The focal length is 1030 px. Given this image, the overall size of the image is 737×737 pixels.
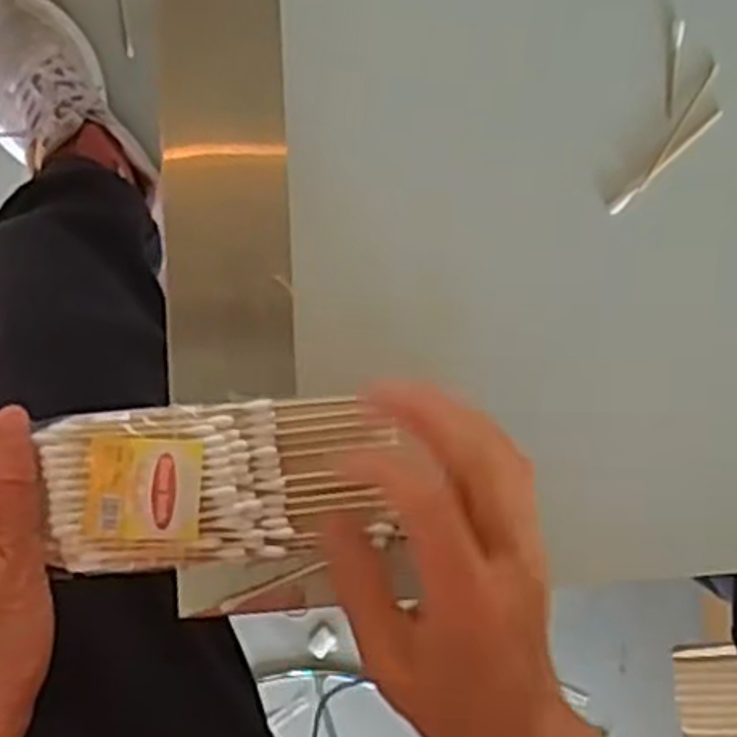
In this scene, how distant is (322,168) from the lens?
425 millimetres

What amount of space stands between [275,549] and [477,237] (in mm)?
155

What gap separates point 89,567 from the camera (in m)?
0.403

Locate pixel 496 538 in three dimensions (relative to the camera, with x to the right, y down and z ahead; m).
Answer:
(0.044, 0.058, 0.360)

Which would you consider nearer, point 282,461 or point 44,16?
point 282,461

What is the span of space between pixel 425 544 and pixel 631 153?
0.659 ft

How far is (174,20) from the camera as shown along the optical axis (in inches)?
16.41

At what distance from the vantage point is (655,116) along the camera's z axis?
1.468ft

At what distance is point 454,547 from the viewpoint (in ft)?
1.168

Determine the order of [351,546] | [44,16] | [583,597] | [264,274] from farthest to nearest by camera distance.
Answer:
1. [583,597]
2. [44,16]
3. [264,274]
4. [351,546]

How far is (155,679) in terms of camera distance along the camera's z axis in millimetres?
428

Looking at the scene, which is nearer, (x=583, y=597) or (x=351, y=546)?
(x=351, y=546)

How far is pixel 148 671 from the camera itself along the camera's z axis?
428 mm

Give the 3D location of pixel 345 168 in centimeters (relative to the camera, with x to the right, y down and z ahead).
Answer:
(-1.0, -8.4, 42.7)

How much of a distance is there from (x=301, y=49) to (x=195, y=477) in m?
0.182

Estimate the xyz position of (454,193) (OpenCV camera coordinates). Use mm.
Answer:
(37, -75, 436)

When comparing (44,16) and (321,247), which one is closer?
(321,247)

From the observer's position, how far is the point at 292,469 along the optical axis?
0.419 m

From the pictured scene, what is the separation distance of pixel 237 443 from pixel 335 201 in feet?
0.352

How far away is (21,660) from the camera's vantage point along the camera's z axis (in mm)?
378

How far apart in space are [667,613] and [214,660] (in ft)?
1.816

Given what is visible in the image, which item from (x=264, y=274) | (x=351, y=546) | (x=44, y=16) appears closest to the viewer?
(x=351, y=546)

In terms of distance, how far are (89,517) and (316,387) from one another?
0.103 meters
